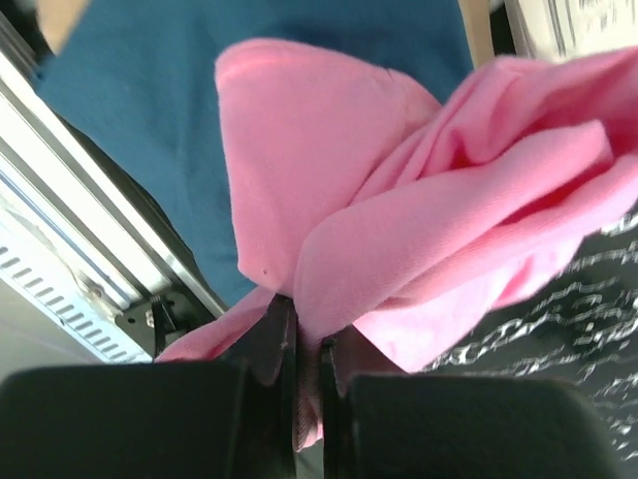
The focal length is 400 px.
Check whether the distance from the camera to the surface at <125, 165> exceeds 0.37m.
nope
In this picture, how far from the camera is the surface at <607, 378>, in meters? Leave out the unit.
0.450
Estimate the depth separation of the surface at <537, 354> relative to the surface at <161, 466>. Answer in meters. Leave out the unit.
0.385
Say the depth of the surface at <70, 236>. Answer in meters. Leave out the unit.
0.292
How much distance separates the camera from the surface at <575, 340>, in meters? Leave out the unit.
0.409
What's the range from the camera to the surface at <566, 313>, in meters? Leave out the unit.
0.387
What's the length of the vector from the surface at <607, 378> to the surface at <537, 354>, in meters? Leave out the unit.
0.111
